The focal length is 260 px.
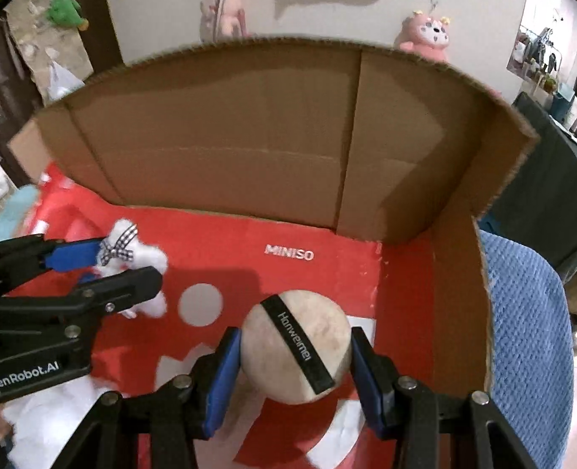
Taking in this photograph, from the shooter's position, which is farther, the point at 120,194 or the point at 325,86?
the point at 120,194

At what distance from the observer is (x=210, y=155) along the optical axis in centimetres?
16.1

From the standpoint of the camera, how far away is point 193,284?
17.7cm

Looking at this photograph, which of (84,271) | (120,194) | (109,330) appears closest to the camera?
(109,330)

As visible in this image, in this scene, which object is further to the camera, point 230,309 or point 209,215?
point 209,215

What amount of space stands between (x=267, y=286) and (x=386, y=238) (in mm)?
94

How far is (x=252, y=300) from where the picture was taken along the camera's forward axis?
169mm

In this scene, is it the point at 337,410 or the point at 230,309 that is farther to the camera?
the point at 230,309

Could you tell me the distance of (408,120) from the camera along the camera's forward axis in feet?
0.359

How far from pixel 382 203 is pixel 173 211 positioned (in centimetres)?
17.4

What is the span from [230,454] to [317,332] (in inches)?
3.89

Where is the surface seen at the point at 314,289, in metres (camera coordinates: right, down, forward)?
(0.018, 0.038, 0.172)

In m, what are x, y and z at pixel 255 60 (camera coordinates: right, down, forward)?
(-0.016, -0.084, 0.103)

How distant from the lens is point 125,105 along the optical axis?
0.131m

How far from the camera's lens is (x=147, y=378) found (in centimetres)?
13.5

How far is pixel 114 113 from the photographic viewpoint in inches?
5.37

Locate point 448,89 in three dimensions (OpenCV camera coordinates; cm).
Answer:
(7.1, -6.9, 8.8)

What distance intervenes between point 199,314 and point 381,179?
14.6 centimetres

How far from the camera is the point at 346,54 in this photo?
92mm

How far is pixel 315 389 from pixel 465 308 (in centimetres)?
8.2

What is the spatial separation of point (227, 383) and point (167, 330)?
9.6 centimetres

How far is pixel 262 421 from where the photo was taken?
0.403 feet

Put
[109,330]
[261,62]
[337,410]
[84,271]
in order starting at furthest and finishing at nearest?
1. [84,271]
2. [109,330]
3. [337,410]
4. [261,62]
